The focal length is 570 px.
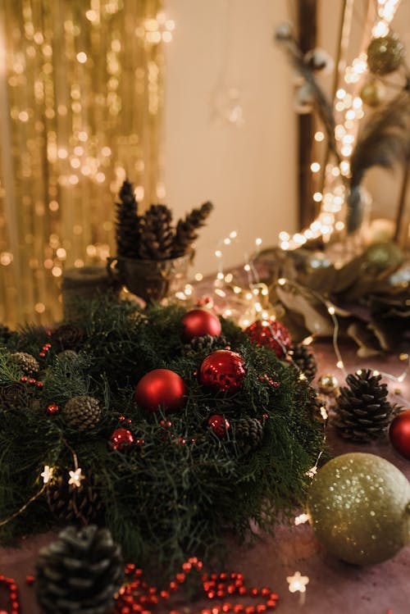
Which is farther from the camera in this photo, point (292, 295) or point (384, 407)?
point (292, 295)

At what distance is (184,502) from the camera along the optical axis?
57cm

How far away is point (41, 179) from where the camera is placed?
1.90m

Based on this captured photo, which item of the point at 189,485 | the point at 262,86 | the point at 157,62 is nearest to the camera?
the point at 189,485

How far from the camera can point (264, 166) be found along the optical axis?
271cm

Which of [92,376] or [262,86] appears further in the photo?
[262,86]

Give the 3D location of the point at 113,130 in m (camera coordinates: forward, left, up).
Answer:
(2.01, 0.32, 0.62)

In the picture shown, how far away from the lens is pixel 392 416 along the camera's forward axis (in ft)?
2.61

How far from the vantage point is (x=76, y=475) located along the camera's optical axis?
589 mm

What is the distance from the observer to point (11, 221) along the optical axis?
1.92m

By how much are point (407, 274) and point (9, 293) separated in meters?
1.31

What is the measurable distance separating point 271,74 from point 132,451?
233 centimetres

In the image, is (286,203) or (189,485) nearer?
(189,485)

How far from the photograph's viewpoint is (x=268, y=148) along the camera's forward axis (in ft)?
8.82

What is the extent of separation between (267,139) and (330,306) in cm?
178

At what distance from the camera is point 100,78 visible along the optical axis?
6.27 feet

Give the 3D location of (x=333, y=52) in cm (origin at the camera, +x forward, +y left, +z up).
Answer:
(254, -57, 113)

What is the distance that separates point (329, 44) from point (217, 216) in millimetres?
910

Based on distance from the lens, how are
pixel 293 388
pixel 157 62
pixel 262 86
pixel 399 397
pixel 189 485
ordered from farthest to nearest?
pixel 262 86 → pixel 157 62 → pixel 399 397 → pixel 293 388 → pixel 189 485

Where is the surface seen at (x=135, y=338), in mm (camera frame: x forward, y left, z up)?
(808, 98, -45)

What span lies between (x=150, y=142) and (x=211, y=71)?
0.43 meters

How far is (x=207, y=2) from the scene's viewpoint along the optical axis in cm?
217

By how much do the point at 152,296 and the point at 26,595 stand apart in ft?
1.84
